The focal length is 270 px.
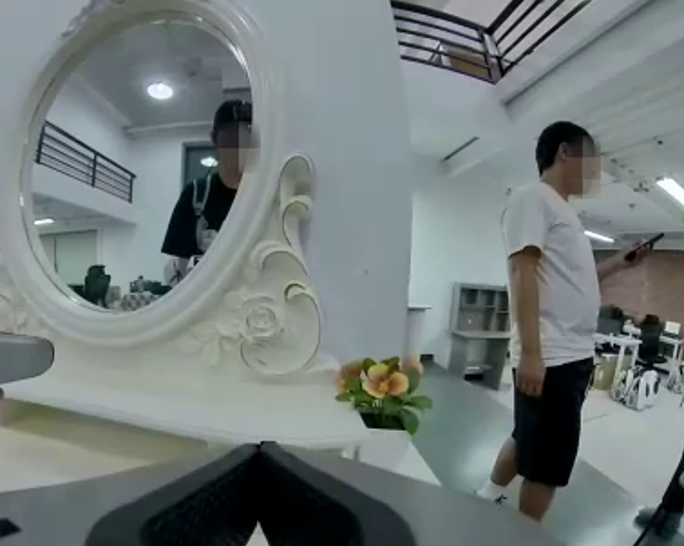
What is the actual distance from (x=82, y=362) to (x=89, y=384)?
2.33 inches

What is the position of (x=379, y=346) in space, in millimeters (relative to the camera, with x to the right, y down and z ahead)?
(62, 115, 437)

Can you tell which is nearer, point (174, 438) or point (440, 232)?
point (174, 438)

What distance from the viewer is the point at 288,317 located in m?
0.365

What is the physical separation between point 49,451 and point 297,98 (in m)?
0.647

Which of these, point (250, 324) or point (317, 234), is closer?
point (250, 324)

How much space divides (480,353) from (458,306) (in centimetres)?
63.7

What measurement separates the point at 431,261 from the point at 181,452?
11.854 ft

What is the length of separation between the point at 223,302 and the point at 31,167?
1.591 feet

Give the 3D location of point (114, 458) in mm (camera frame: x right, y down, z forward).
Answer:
(-287, 248, 227)

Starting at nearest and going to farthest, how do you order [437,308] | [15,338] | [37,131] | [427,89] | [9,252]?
1. [15,338]
2. [9,252]
3. [37,131]
4. [427,89]
5. [437,308]

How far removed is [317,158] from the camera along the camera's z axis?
406 mm

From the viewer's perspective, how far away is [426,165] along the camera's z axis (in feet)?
12.178

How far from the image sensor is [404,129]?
1.503ft

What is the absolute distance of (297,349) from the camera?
365 mm

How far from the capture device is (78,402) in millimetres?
204

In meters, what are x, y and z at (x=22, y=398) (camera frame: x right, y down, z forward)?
(-0.406, 0.159, 0.174)

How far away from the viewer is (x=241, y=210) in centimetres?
34.2

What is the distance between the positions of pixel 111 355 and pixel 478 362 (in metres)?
3.769

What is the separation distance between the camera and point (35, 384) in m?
0.206

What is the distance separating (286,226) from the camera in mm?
364

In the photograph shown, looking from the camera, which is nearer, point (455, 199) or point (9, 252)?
point (9, 252)

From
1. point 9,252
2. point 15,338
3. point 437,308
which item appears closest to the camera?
point 15,338
